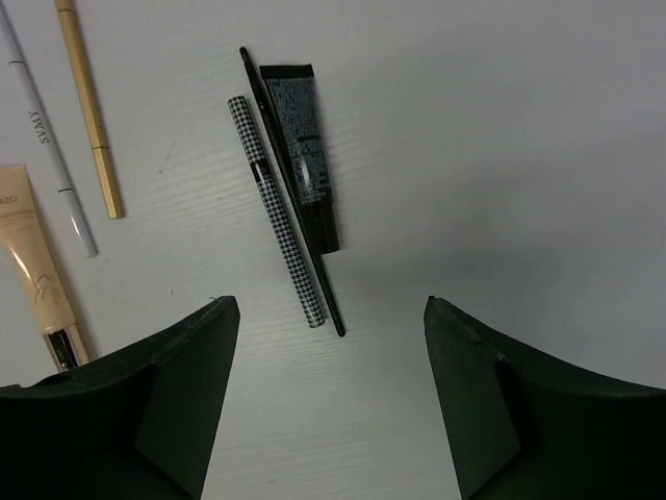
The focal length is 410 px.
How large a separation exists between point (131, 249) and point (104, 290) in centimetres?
3.1

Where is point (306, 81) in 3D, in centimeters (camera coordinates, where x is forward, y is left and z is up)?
(20.4, 1.1, 8.3)

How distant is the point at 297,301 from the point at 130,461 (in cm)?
15.6

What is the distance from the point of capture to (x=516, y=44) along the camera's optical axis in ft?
0.648

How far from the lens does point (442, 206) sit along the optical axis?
0.212m

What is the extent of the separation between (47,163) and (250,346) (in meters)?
0.157

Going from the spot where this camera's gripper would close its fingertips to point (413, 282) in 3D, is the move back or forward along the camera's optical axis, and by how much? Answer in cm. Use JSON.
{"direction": "forward", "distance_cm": 7.0}

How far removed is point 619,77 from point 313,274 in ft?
0.588

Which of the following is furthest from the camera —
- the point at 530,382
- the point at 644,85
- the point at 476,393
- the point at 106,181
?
the point at 106,181

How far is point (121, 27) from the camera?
0.714ft

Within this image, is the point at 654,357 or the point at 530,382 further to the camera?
the point at 654,357

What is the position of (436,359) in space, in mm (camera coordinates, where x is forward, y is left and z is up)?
(134, -35, -37)

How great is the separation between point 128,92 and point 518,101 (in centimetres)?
20.5

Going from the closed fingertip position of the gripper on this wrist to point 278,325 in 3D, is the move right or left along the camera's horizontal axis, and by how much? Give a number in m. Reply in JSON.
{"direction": "left", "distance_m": 0.029}

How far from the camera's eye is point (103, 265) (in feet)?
0.778

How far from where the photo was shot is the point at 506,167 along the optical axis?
0.206m

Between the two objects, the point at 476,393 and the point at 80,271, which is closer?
the point at 476,393

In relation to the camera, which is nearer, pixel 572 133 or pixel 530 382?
pixel 530 382

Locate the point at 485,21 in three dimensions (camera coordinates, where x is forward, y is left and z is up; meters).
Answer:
(0.198, -0.076, 0.111)

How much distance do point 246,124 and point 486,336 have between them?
0.162 metres

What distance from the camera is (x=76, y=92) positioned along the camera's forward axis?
0.225 meters

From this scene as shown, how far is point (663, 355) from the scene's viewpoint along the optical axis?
21.0 centimetres

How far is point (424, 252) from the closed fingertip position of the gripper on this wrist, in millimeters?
86

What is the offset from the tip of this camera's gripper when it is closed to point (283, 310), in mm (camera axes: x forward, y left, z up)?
(80, 26, -14)

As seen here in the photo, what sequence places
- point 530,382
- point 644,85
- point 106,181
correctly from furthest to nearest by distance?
1. point 106,181
2. point 644,85
3. point 530,382

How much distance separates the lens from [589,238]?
20.6 centimetres

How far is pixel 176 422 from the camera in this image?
94 millimetres
